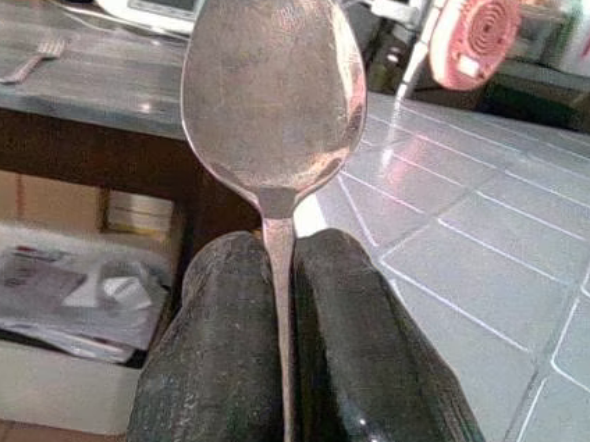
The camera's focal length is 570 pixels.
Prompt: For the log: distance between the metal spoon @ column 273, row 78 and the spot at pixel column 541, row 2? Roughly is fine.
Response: 936mm.

